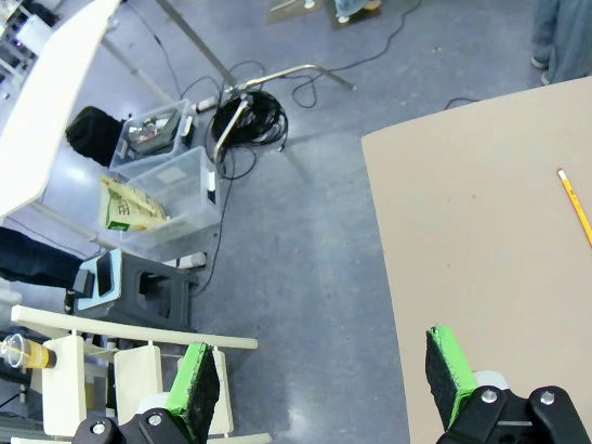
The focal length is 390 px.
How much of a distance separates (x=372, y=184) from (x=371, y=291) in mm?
954

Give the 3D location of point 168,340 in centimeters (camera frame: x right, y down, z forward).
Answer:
(-44.3, 40.6, 126.6)

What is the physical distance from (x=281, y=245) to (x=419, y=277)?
4.002 ft

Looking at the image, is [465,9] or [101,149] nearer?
[465,9]

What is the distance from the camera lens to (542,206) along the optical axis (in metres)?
0.42

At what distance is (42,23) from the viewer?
4119 mm

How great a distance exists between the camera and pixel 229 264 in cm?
174.4

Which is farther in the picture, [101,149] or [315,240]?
[101,149]

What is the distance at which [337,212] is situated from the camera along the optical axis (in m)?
1.60

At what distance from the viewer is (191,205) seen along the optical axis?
194.4 cm

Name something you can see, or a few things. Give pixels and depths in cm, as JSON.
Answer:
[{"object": "pencil", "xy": [588, 231], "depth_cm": 38.1}, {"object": "white chair", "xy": [119, 379], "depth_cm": 123.9}]

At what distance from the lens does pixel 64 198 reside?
8.572 feet

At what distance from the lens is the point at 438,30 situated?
1.73 meters

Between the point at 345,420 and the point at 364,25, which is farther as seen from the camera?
the point at 364,25

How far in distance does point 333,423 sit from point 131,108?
2.52m

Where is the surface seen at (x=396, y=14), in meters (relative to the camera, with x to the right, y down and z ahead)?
(0.543, -1.136, 1.892)

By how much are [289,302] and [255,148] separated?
31.74 inches

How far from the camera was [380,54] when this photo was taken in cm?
182.0
